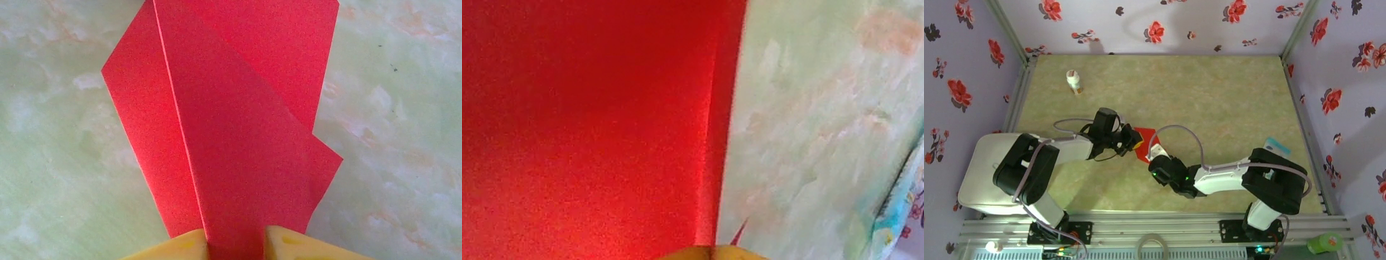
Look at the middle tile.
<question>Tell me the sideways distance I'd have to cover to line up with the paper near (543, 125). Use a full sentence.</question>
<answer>The arm's lateral step to align the jaws with the paper near (543, 125) is 0.037 m left.</answer>
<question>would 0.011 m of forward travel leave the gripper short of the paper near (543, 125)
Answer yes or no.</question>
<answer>yes</answer>
